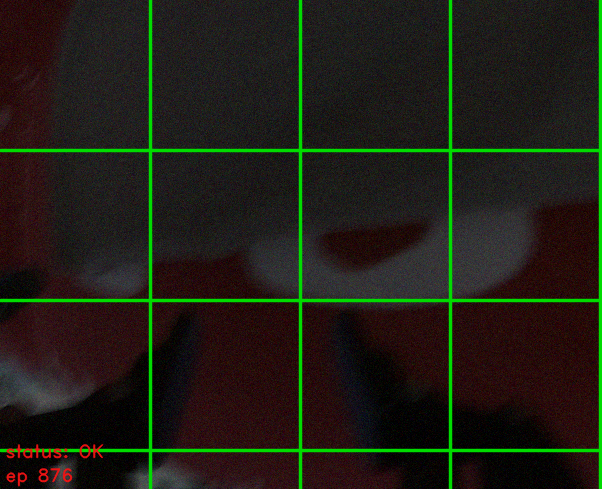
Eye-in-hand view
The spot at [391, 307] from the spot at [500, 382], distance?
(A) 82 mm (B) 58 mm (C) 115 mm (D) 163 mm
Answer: B
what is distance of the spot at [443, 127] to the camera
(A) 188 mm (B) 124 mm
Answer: B
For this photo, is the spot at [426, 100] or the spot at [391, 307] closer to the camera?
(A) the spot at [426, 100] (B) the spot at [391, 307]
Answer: A
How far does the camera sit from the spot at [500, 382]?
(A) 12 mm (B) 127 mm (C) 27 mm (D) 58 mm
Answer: B
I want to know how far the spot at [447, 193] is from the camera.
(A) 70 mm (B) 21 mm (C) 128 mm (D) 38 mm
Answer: C
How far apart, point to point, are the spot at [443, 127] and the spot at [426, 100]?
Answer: 12 mm.
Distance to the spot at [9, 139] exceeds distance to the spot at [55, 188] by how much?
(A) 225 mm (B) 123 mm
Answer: A
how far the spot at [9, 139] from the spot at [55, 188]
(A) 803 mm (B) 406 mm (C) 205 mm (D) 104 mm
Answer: B
